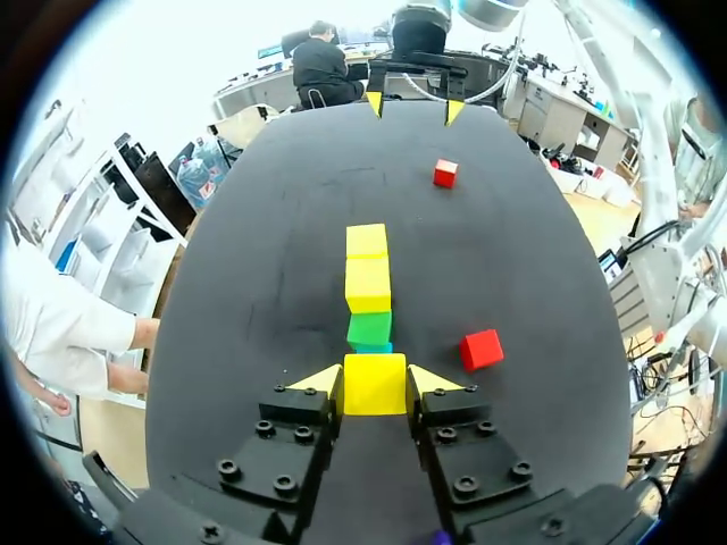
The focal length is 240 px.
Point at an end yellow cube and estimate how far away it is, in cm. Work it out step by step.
Pixel: (365, 239)
Edges: (347, 241), (386, 240)
Size in the image = √((386 − 347)² + (241 − 240)²) = 39 px
Physical size ≈ 2.9 cm
Distance = focal length × physical size ÷ size in the image = 240 × 2.9 ÷ 39 = 17.8 cm
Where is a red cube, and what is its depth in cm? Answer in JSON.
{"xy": [481, 349], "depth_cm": 18.9}
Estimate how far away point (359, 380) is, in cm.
10.3
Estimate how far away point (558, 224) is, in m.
0.291
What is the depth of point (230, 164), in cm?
142.1
